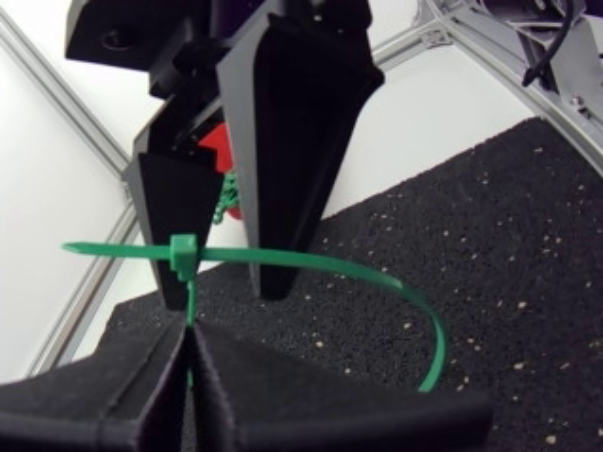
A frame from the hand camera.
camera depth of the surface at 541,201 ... 30.3 cm
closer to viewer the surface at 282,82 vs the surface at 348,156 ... the surface at 282,82
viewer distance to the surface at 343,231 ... 42.6 cm
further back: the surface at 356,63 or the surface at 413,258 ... the surface at 413,258
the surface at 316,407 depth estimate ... 4.8 cm
